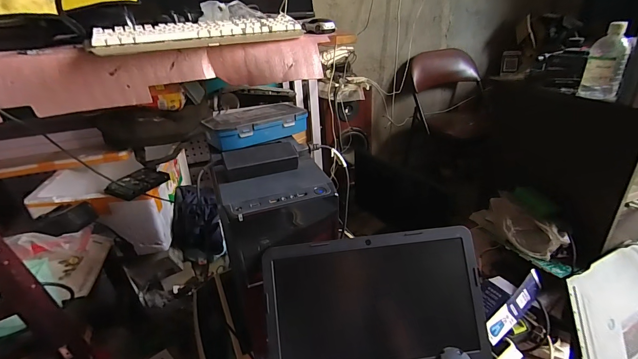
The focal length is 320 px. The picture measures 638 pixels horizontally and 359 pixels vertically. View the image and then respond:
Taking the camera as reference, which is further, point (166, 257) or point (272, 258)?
point (166, 257)

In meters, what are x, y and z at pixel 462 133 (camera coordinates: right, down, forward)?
(0.643, -0.206, 1.371)

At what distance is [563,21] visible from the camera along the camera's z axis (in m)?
1.057

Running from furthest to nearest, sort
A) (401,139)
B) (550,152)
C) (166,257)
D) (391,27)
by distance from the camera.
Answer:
(401,139) → (391,27) → (166,257) → (550,152)

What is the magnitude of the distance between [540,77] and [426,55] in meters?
0.691

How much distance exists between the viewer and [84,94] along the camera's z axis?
65.9 centimetres

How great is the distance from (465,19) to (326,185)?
3.921 ft

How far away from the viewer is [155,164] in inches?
43.47

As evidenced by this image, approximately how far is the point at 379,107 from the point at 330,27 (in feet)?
2.697

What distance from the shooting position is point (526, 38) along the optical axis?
3.926 ft

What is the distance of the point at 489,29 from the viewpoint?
1335 mm

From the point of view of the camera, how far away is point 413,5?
1.285 meters

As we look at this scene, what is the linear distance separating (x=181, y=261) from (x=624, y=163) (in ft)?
4.275

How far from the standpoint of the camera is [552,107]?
0.748 metres

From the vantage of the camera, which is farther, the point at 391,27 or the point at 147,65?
the point at 391,27

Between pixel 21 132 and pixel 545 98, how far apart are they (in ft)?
5.981

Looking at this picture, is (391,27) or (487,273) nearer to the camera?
(487,273)

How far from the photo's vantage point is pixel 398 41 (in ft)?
4.533

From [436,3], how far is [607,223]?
1.039 m

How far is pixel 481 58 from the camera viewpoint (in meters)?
1.420

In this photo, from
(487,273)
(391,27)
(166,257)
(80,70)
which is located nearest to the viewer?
(80,70)

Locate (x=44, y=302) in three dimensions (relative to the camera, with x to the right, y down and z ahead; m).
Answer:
(-0.485, 0.219, 0.591)

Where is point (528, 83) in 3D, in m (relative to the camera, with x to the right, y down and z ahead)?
(0.567, -0.258, 0.819)
